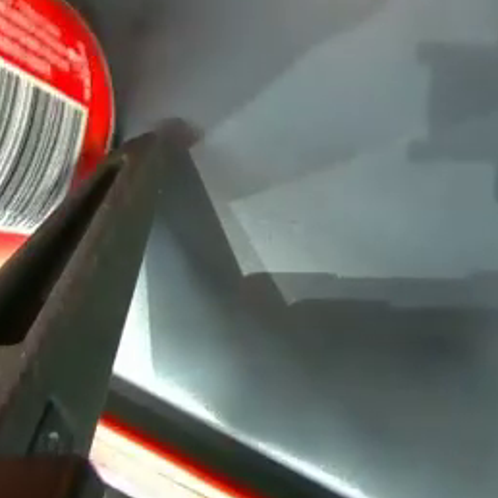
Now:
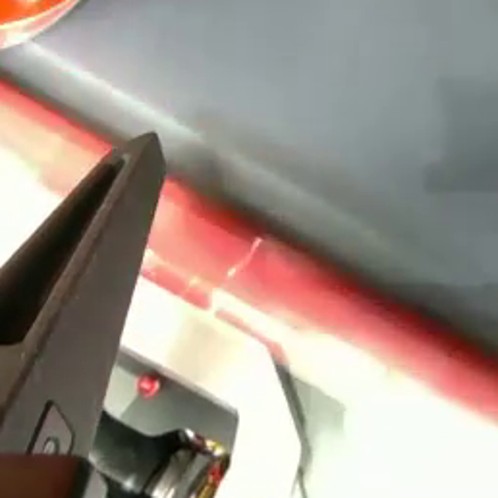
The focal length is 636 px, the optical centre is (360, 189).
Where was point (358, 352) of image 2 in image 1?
out of view
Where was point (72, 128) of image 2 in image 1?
hidden
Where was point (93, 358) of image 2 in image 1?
on the gripper
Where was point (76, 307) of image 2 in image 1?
on the gripper
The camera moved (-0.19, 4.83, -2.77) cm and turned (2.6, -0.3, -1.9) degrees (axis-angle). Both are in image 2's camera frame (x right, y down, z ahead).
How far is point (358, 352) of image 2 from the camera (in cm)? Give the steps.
Same point in image 1: out of view, so can't triangulate
Estimated depth ~ 13.6 cm
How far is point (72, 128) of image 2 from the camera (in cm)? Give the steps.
Same point in image 1: hidden, so can't triangulate
Estimated depth ~ 14.4 cm
